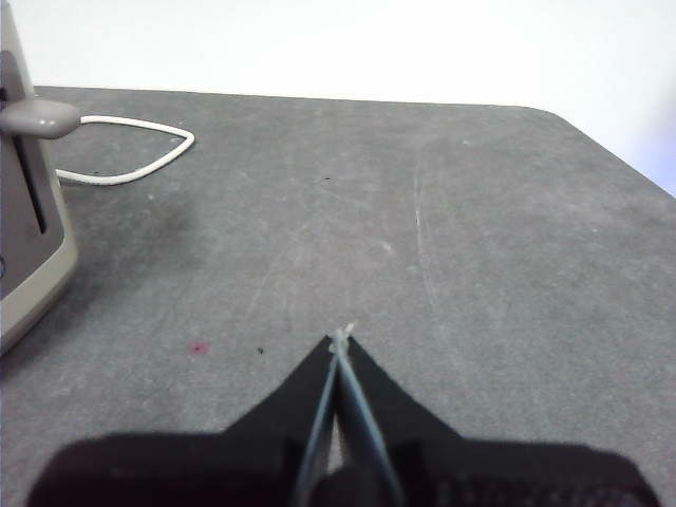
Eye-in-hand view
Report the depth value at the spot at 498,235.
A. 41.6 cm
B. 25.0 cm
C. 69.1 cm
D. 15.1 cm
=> A. 41.6 cm
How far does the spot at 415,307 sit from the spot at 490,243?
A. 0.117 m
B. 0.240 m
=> A. 0.117 m
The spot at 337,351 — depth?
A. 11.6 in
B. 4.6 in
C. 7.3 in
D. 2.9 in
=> B. 4.6 in
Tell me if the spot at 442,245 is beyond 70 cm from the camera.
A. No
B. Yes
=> A. No
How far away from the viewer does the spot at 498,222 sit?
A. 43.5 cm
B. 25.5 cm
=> A. 43.5 cm
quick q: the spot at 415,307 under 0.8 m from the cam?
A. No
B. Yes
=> B. Yes
